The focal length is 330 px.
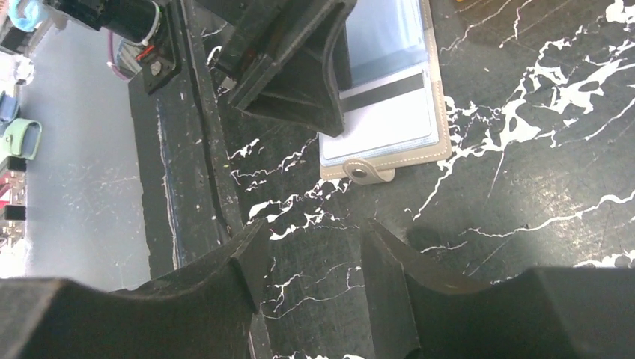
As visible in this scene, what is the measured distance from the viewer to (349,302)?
247mm

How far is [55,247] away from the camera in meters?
0.537

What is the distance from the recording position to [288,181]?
29.6 centimetres

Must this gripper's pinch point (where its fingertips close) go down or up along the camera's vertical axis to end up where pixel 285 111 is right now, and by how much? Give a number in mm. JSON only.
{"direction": "up", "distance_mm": 68}

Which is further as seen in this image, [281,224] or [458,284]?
[281,224]

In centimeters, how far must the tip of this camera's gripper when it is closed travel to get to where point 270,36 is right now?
10.2

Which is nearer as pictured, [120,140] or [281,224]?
[281,224]

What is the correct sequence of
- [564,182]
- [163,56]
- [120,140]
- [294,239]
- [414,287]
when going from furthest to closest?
1. [120,140]
2. [163,56]
3. [294,239]
4. [564,182]
5. [414,287]

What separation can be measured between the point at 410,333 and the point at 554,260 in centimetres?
16.5

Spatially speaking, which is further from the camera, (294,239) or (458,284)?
(294,239)

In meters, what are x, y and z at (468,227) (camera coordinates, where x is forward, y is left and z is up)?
(0.211, -0.098, -0.029)

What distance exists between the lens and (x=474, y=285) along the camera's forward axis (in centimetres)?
6.9

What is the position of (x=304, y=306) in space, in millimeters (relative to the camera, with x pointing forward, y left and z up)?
(267, 11, -102)

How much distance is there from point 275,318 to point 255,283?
185 millimetres

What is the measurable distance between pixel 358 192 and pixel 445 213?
6.8 cm

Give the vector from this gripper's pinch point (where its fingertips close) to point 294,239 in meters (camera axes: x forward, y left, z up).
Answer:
(0.133, 0.018, -0.030)

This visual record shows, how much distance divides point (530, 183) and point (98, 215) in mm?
532

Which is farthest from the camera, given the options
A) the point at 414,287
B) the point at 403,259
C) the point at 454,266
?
the point at 454,266

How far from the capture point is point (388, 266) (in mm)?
89

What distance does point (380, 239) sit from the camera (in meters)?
0.110

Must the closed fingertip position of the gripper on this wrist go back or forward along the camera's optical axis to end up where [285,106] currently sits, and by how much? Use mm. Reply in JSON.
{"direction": "forward", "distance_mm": 71}

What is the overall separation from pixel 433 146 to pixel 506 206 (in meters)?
0.059

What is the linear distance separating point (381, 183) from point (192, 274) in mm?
186

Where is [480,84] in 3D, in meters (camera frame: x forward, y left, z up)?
(0.221, -0.111, 0.067)

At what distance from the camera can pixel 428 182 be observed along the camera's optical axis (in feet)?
0.752

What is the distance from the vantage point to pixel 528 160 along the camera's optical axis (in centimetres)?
19.9

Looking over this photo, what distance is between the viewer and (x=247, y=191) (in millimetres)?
321
